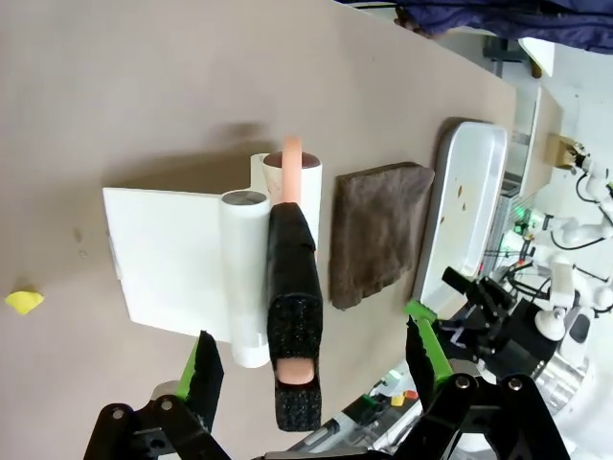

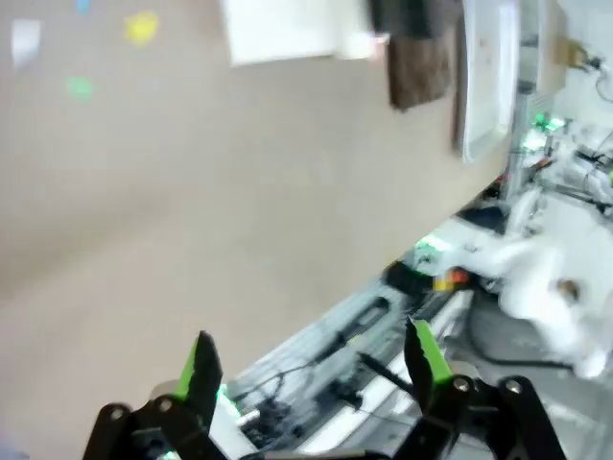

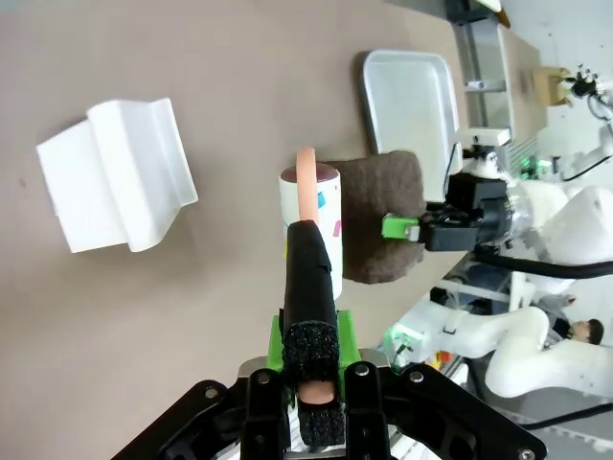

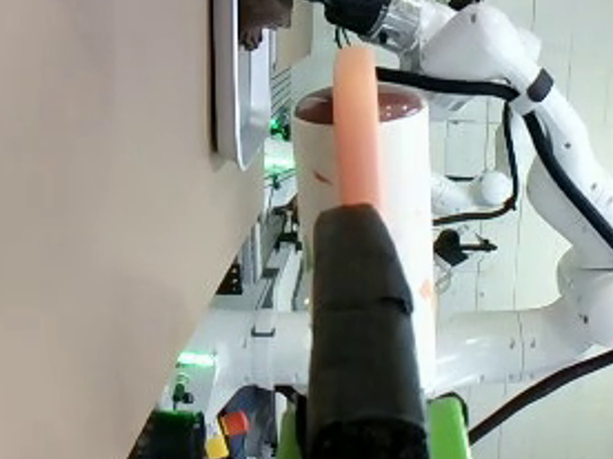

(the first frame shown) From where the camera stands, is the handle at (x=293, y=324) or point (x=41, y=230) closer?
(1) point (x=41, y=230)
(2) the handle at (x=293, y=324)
2
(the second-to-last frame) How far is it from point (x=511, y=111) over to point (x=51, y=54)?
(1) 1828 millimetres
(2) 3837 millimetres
1
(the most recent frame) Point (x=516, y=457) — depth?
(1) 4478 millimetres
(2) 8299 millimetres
1
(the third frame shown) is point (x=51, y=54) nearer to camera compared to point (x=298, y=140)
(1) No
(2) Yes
2
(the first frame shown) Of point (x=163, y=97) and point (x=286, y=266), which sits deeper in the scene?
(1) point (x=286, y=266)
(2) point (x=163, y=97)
2
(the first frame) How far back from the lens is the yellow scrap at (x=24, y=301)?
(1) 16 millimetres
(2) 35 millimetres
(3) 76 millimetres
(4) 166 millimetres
4
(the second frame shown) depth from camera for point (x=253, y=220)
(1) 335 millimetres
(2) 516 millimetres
1
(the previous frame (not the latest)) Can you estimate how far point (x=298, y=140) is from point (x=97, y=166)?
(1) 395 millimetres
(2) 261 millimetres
2
